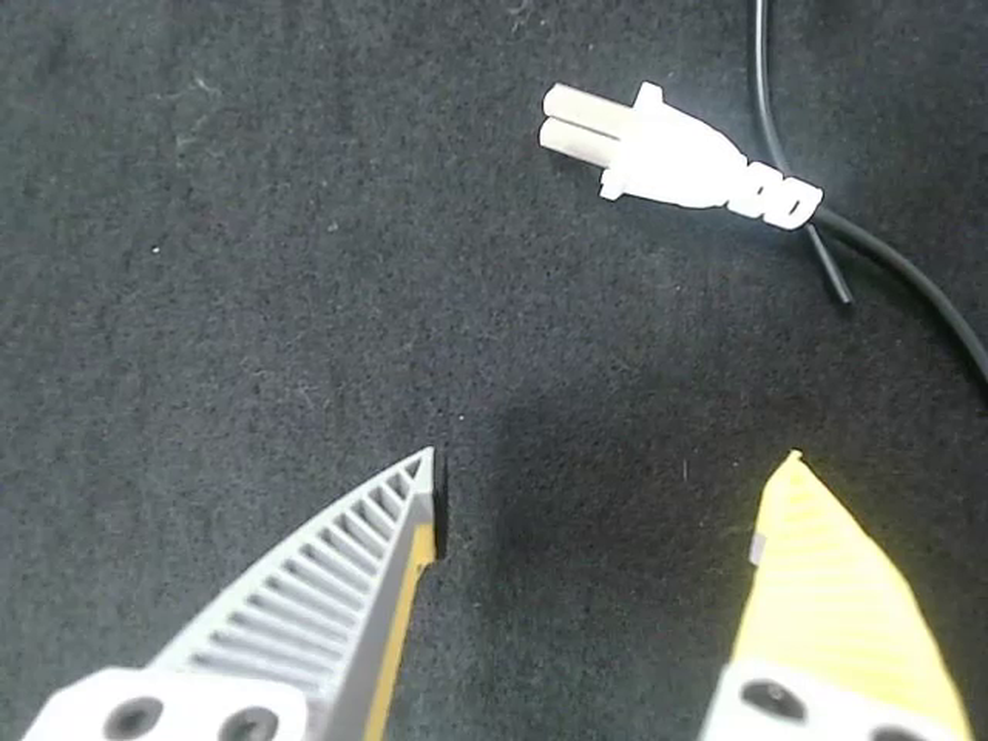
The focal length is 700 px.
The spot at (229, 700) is 7.5 cm above the table.
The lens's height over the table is 14.6 cm.
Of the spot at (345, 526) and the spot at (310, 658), the spot at (345, 526) is lower.
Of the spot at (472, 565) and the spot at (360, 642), the spot at (360, 642) is higher.
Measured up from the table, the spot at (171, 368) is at 0.0 cm.
